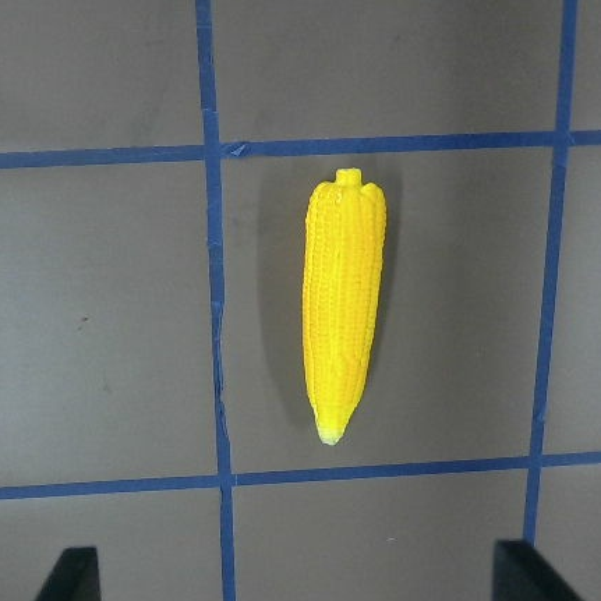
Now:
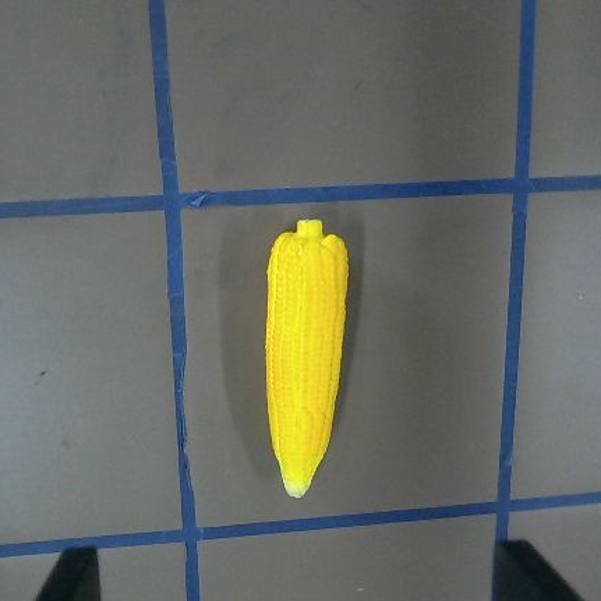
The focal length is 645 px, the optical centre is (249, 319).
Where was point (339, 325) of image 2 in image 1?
[376, 274]
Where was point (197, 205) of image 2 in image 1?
[237, 155]
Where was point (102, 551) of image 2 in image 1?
[140, 494]
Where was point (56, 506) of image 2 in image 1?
[96, 450]
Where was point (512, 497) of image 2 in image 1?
[544, 452]
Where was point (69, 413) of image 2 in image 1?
[110, 359]
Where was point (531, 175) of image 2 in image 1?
[572, 128]
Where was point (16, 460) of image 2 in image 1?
[58, 404]
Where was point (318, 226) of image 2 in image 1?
[357, 175]
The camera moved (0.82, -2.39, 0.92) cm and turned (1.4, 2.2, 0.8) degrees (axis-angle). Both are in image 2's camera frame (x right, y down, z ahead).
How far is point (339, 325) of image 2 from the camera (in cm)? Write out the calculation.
Match in image 1: (376, 274)
Lens distortion: small
Without the rotation = (376, 274) rotated by (-1.4, -2.2, -0.8) degrees = (350, 288)
Disparity in y = 288 - 325 = -37 px
Pixels from centre = 288 - 319 = -31 px
Depth = (focal length * move down - pixels from centre * move ahead) / disparity = (645 * (-2.39) - (-31) * 0.92) / (-37) = (-1541.55 - (-28.52)) / (-37) = -1513.03 / (-37) = 40.9 cm
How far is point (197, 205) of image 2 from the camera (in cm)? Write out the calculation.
Match in image 1: (237, 155)
Lens distortion: small
Without the rotation = (237, 155) rotated by (-1.4, -2.2, -0.8) degrees = (210, 172)
Disparity in y = 172 - 205 = -33 px
Pixels from centre = 172 - 319 = -147 px
Depth = (focal length * move down - pixels from centre * move ahead) / disparity = (645 * (-2.39) - (-147) * 0.92) / (-33) = (-1541.55 - (-135.24)) / (-33) = -1406.31 / (-33) = 42.6 cm
